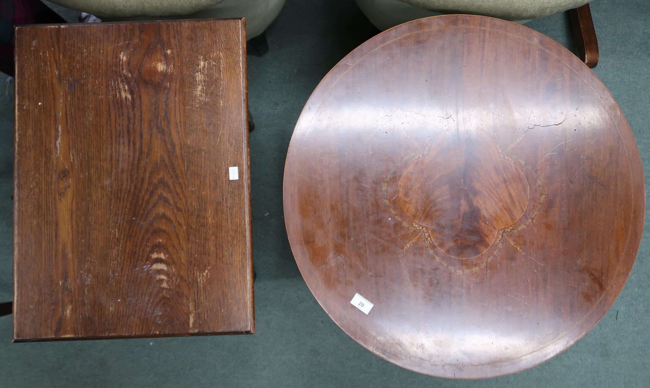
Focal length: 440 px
Grasp planning: width of the rectangular oak table top at x=130, y=181? Report lengths in millimetres. A rough figure will do.
=> 415
So how far away from us is the rectangular oak table top at x=130, y=181 in this picture? Report lengths in millimetres. A rough figure will do.
=> 787
What is the distance between the rectangular oak table top at x=130, y=181 and the dark wooden leg at x=584, y=34, measured point to point? Report lengths in millimetres. A rough figure will do.
=> 1234
What is the distance between the camera and the dark wooden leg at x=584, y=34? Report lengths in millimetres. A rough figure will do.
=> 1227
